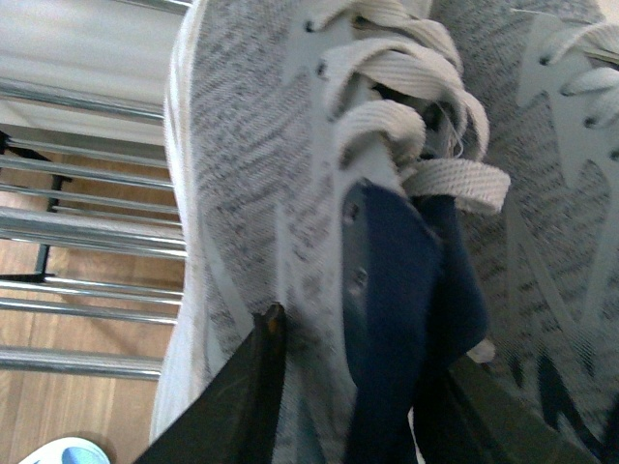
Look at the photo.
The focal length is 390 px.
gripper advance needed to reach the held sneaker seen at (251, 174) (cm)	2.5
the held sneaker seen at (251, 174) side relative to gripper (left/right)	left
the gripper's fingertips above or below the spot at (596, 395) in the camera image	above
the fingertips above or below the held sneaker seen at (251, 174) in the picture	below
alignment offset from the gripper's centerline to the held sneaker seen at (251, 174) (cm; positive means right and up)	(-2.5, 3.1)
